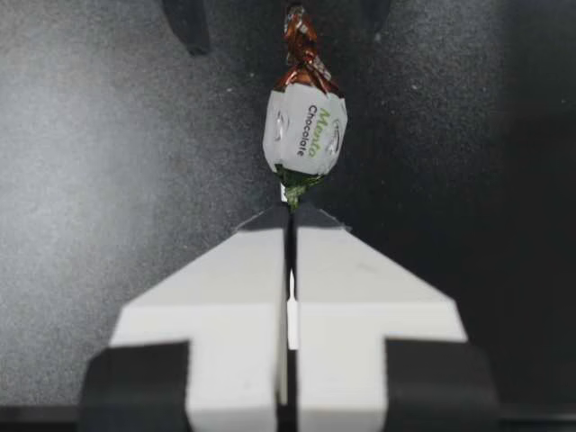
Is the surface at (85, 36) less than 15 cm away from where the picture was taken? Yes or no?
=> No.
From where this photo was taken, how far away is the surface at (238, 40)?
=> Estimated at 33.6 cm.
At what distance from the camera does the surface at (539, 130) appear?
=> Estimated at 32.6 cm.
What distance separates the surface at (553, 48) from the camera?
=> Estimated at 32.9 cm.
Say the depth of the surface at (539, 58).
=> The camera is 32.9 cm from the surface at (539, 58).
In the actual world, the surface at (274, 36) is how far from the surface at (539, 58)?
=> 15.3 cm
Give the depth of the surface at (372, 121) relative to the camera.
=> I'd say 33.1 cm.
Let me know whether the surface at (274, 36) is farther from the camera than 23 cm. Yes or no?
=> Yes.
